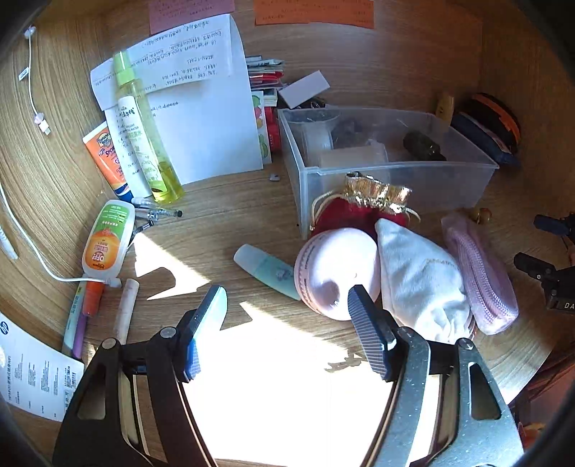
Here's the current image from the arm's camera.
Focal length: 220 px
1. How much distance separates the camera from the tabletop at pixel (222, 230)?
Approximately 22.9 centimeters.
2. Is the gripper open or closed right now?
It's open.
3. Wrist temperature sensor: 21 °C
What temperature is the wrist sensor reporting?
21 °C
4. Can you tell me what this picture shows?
A black two-fingered gripper reaches over a cluttered wooden surface holding a clear plastic bin, bottles, papers and several small pouches or cases.
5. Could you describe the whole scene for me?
A wooden surface with wooden panels around it is crowded with everyday items, and a black gripper reaches in from the bottom. On the left are a bottle of yellow-green liquid, other bottles and tubes, and some pens, with sheets of paper behind them. Toward the right, a clear plastic bin stands behind a round pink item, a white pouch and a long pinkish-purple case, while bright sunlight falls across the front.
